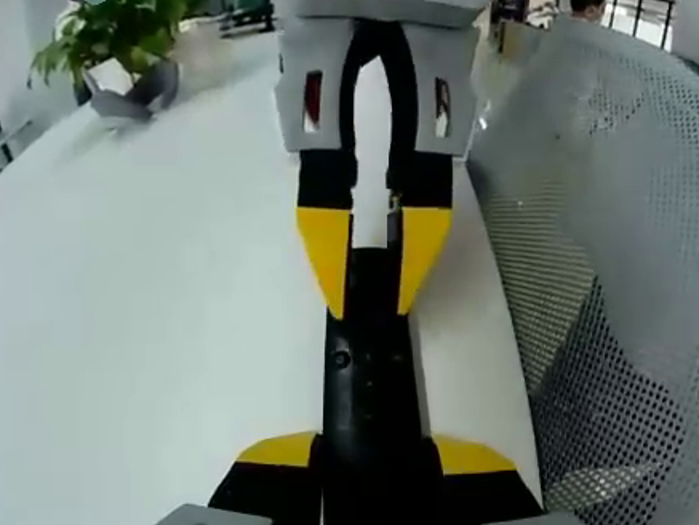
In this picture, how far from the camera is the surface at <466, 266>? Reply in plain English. It's roughly 0.194 m from the lens.
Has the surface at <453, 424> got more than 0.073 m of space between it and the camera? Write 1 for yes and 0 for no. 1
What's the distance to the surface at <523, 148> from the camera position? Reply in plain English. Somewhere near 0.214 m.
